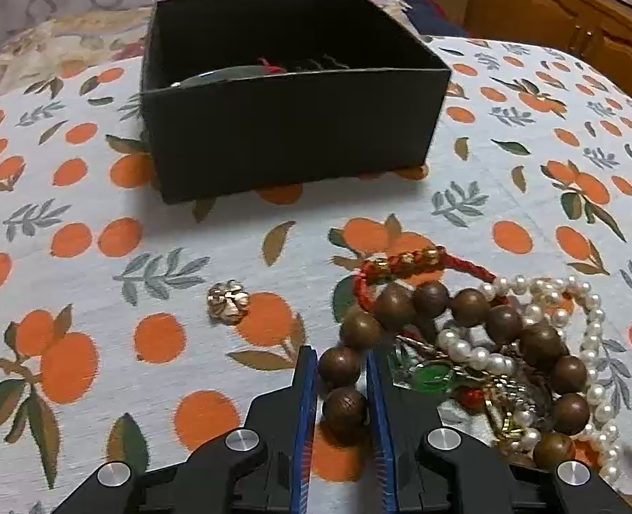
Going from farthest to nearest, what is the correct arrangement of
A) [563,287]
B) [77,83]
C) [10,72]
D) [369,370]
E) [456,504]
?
[10,72]
[77,83]
[563,287]
[369,370]
[456,504]

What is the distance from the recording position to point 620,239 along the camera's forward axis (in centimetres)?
18.8

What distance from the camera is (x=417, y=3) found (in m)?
1.238

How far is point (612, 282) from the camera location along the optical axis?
0.551 ft

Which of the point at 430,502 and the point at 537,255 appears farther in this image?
the point at 537,255

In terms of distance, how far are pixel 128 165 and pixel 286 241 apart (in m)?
0.096

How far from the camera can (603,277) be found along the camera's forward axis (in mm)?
169

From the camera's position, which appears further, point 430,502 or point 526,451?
point 526,451

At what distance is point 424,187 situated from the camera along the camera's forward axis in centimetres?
19.8

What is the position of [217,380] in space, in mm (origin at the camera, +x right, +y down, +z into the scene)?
(-32, 40, 131)

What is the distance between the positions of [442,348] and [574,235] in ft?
0.366

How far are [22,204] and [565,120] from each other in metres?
0.356

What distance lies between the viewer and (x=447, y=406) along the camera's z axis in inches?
5.07

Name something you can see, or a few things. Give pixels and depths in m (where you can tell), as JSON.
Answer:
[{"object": "wooden bead bracelet", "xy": [470, 308]}, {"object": "black box", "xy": [288, 100], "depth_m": 0.154}, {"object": "green pendant", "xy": [433, 378], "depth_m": 0.131}]

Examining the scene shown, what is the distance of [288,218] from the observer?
0.584ft

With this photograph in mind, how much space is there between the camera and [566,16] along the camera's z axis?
115.5cm

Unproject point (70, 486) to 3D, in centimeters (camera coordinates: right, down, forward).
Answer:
(-7.8, 7.1, 10.1)

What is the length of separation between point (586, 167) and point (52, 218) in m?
0.306
